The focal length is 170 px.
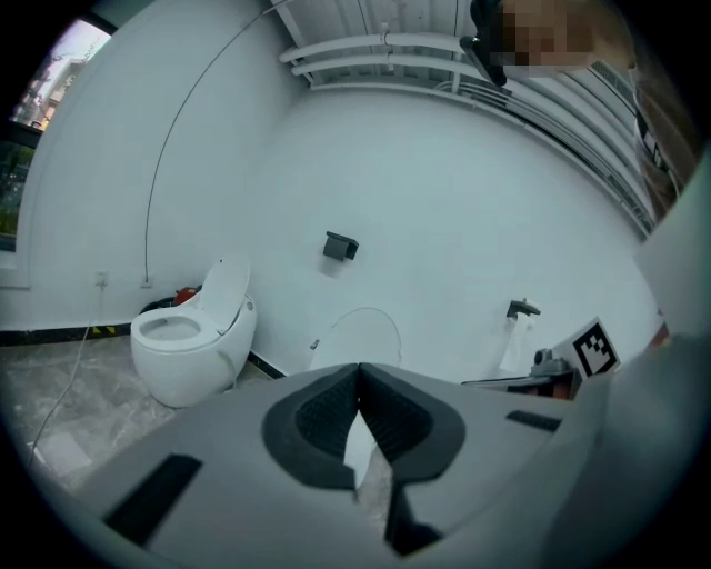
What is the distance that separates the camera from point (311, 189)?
3.417ft

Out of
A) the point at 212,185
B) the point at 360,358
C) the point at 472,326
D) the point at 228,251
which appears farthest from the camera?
the point at 228,251

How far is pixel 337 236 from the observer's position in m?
0.879

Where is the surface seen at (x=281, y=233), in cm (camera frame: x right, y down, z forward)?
(-51.3, -34.4, 108.0)

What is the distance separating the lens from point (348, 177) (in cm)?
98.5

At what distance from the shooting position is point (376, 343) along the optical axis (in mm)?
639

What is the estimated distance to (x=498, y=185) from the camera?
2.528 feet

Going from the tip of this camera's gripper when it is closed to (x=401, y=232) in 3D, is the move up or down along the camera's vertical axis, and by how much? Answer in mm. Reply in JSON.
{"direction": "up", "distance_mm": 340}

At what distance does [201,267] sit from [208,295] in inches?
21.93

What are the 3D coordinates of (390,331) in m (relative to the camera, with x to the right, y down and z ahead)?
(0.137, 0.192, 0.644)

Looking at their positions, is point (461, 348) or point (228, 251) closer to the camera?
point (461, 348)

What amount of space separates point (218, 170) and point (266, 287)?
0.988 metres

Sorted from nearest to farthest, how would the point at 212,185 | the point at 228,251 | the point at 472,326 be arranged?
1. the point at 472,326
2. the point at 212,185
3. the point at 228,251

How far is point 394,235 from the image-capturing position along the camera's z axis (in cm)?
91.3

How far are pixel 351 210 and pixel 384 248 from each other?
12.41 inches

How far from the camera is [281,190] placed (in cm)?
109.9

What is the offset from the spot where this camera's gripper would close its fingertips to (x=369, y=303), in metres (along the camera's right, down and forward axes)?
(0.068, 0.062, 0.825)

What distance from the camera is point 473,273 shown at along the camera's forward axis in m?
0.811

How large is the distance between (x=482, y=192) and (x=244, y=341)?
1.602 metres

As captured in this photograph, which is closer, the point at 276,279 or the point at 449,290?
the point at 449,290

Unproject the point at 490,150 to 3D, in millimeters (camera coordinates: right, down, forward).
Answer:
(912, -904, 771)

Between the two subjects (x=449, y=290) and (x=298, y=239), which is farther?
(x=298, y=239)

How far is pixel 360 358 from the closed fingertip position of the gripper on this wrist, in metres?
0.578

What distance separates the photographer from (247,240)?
115.3 cm

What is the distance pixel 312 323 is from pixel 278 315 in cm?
26.7

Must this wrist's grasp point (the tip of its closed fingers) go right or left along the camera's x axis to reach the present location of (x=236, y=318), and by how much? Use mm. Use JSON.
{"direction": "left", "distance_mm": 600}

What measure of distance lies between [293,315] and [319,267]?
354mm
